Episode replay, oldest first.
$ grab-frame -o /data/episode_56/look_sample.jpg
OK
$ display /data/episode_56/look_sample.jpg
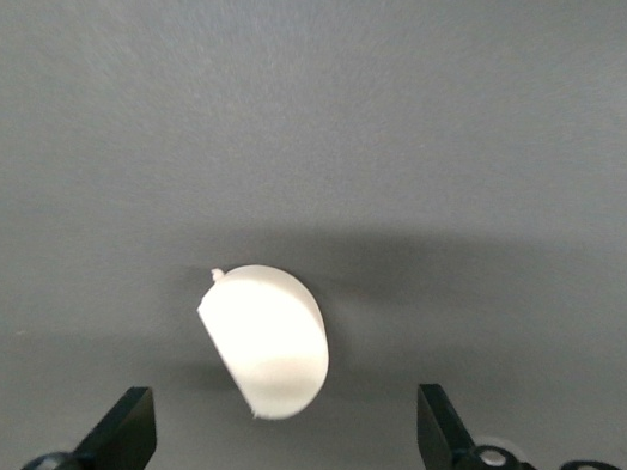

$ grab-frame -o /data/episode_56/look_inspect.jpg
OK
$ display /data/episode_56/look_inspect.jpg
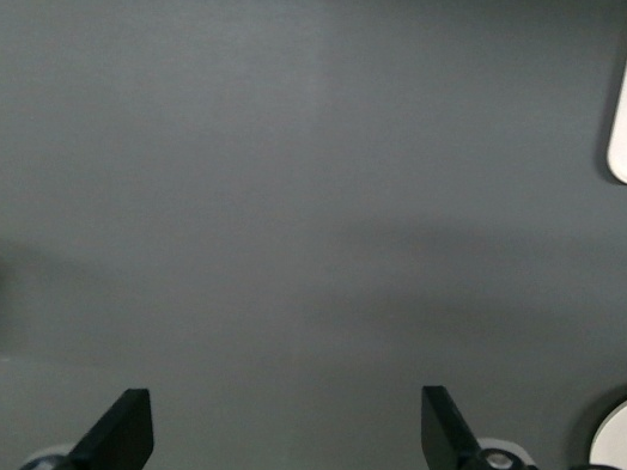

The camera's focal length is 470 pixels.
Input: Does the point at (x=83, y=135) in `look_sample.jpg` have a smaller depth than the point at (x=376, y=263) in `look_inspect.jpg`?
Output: yes
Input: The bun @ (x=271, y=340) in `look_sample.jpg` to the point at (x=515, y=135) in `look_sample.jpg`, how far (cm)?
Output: 13.9 centimetres
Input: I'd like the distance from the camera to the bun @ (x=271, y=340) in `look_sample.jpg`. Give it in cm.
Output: 19.2 centimetres
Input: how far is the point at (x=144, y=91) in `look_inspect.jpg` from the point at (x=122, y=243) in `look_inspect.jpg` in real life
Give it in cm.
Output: 17.9 centimetres
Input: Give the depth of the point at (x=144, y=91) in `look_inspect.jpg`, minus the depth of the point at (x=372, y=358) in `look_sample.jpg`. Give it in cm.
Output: 28.8 centimetres
